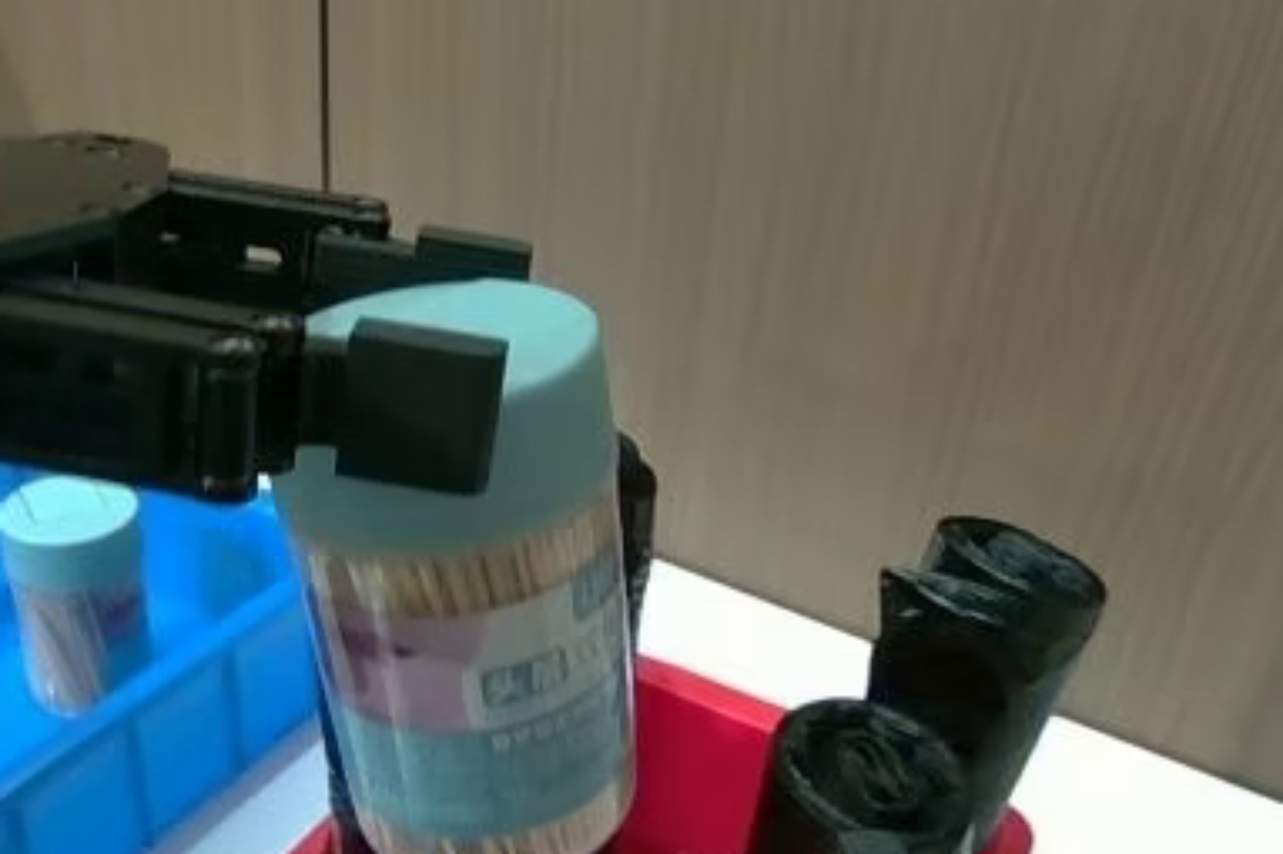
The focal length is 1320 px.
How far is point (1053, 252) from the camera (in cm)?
48.3
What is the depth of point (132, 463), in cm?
14.4
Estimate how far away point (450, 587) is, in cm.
17.3
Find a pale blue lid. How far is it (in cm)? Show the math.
Pixel: (68, 534)
Edges: (1, 532), (139, 532)
Apparent size = 139 − 1 = 138 px
True size ≈ 4.7 cm
Depth = focal length × true size / apparent size = 1320 × 4.7 / 138 = 45.0 cm
